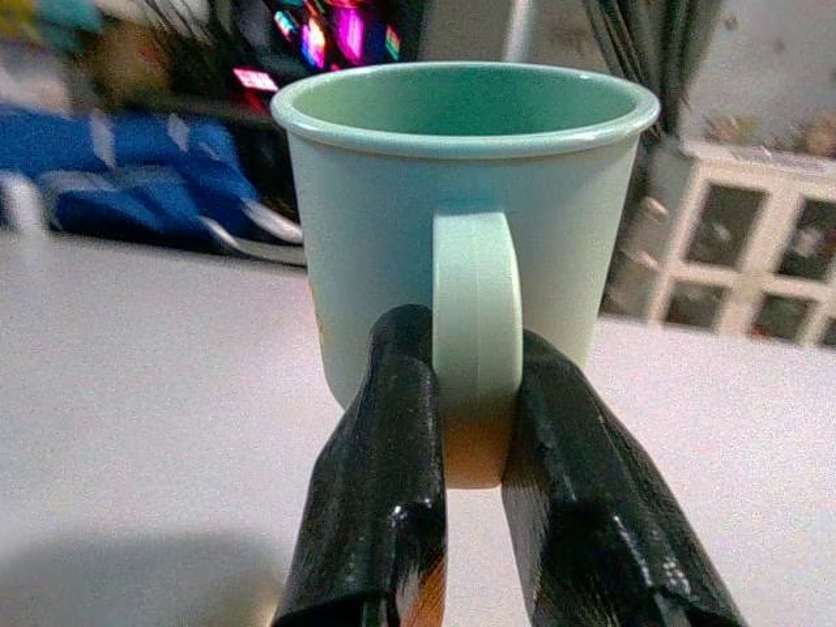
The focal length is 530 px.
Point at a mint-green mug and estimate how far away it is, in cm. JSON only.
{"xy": [463, 186], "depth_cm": 9.5}
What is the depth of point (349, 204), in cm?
10.8
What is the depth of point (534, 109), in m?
0.161
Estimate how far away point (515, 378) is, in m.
0.073
